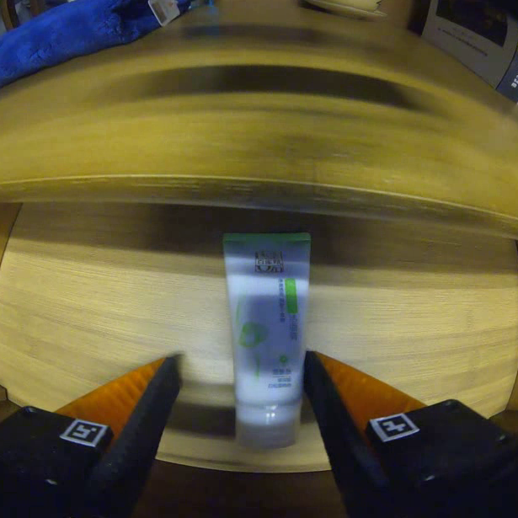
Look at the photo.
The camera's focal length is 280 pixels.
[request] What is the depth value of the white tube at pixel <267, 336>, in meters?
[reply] The camera is separated from the white tube at pixel <267, 336> by 0.137 meters.
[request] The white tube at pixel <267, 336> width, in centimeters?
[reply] The real width of the white tube at pixel <267, 336> is roughly 3.7 centimeters.
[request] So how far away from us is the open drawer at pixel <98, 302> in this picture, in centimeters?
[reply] The open drawer at pixel <98, 302> sits 16.5 centimeters from the camera.
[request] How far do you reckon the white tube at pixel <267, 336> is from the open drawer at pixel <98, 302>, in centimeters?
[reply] The distance from the white tube at pixel <267, 336> to the open drawer at pixel <98, 302> is 11.3 centimeters.
